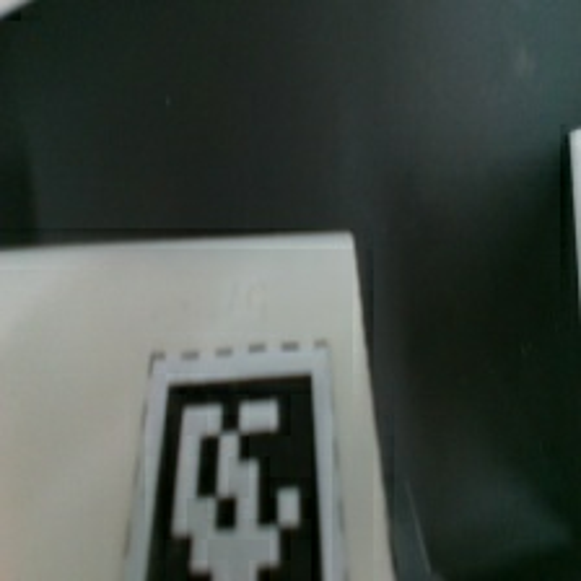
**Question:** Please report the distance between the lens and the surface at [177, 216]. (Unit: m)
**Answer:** ~0.16 m

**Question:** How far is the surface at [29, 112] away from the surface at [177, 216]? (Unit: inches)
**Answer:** ~2 in

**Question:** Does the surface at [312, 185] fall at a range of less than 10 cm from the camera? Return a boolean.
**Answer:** False

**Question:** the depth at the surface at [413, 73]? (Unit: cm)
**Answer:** ~17 cm

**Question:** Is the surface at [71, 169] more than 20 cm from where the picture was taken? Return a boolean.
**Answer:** False

